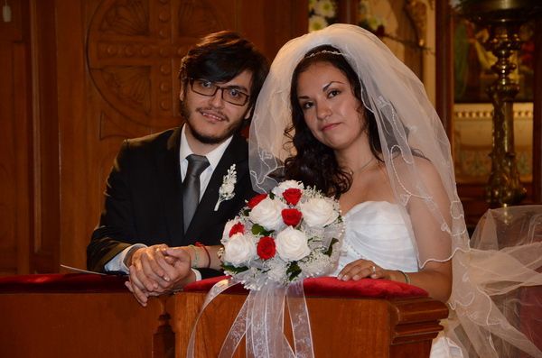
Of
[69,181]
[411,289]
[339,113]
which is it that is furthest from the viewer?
[69,181]

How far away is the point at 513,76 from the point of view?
28.5 feet

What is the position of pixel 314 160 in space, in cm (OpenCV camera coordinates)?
(18, -7, 370)

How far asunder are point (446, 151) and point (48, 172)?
3.12 m

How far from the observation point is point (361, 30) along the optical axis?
352 cm

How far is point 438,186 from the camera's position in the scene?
3229mm

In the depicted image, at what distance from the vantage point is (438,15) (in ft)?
23.0

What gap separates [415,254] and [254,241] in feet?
2.75

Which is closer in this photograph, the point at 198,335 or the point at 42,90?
the point at 198,335

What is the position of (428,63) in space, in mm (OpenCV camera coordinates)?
(1545, -1133, 9039)

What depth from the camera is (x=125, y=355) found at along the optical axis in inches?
111

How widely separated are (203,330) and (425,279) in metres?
0.85

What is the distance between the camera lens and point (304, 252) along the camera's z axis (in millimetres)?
2582

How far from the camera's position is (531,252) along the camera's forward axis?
3723 millimetres

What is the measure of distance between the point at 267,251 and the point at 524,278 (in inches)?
55.4

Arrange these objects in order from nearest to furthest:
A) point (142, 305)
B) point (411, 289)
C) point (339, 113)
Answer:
point (411, 289)
point (142, 305)
point (339, 113)

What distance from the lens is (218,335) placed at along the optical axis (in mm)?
2510

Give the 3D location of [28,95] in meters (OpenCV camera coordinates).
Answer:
(-1.54, -0.53, 5.86)

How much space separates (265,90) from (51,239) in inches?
100

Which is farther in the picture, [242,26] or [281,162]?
[242,26]

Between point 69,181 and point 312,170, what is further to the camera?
point 69,181

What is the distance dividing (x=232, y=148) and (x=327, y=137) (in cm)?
49

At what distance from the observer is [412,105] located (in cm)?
336
